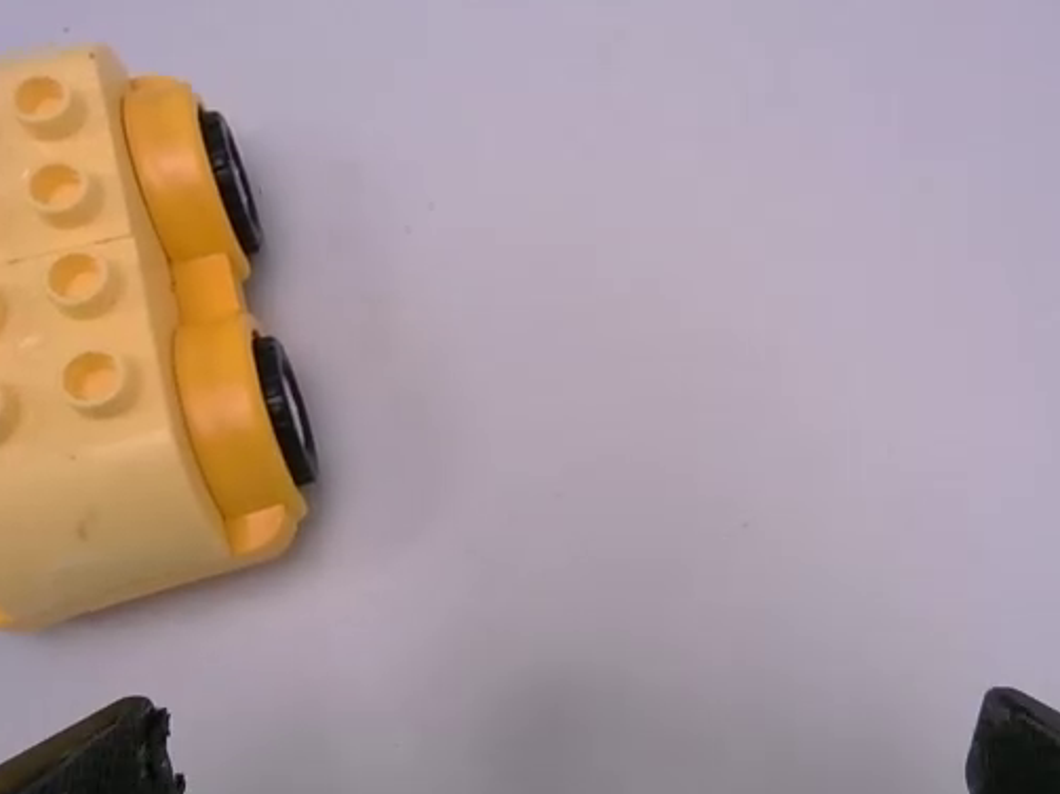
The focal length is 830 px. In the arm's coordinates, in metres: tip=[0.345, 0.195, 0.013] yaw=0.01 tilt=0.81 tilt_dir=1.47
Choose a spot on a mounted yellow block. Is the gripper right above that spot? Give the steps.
Mounted yellow block: pixel (102, 445)
Where the gripper would land: (539, 743)
Error right in the picture: about -0.064 m
Error up in the picture: about 0.038 m
Picture right, in the arm's axes = (cos(yaw), sin(yaw)) = (cos(0.01), sin(0.01)) = (1.000, 0.010)
Picture up, in the arm's axes = (-sin(yaw), cos(yaw)) = (-0.010, 1.000)
Move = error right * picture right + error up * picture up = -0.064 * (1.000, 0.010) + 0.038 * (-0.010, 1.000) = (-0.064, 0.037) m
Target = tip + move = (0.345, 0.195) + (-0.064, 0.037) = (0.281, 0.232) m
Length of the move = sqrt((-0.064)^2 + 0.037^2) = 0.074 m
Lined up (within 0.02 m)? 0.074 >= 0.02, so no
